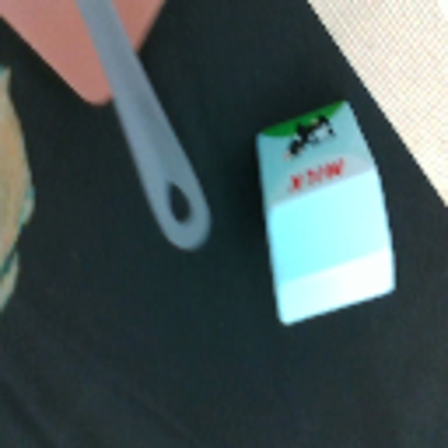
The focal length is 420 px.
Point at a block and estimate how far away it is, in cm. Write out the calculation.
Pixel: (323, 218)
Opposite edges: (269, 221), (383, 202)
Size in the image = sqrt((383 - 269)^2 + (221 - 202)^2) = 116 px
Real size ≈ 5.1 cm
Depth = focal length * real size / size in the image = 420 * 5.1 / 116 = 18.5 cm
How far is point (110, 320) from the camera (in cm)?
25.8
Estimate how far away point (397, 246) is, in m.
0.241
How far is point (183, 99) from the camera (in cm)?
21.0
